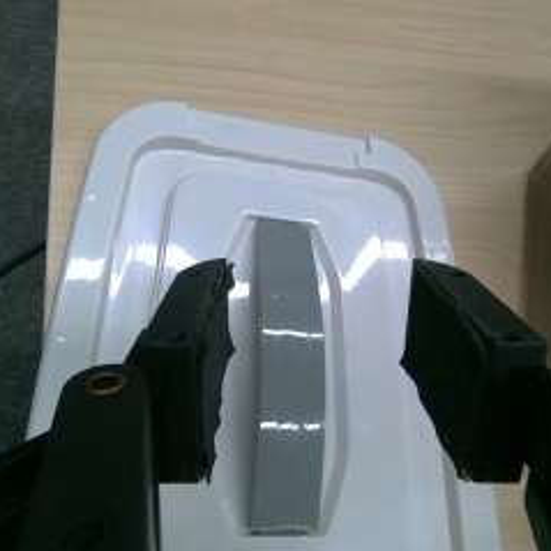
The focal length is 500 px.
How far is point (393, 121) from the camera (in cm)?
28.6
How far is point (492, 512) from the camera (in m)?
0.193
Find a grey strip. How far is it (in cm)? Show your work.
Pixel: (287, 489)
Edge pixels: (260, 376), (323, 377)
Apparent span = sqrt((323 - 260)^2 + (377 - 376)^2) = 63 px
True span: about 2.3 cm
Depth = focal length * true span / apparent span = 500 * 2.3 / 63 = 18.3 cm
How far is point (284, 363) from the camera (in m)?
0.183
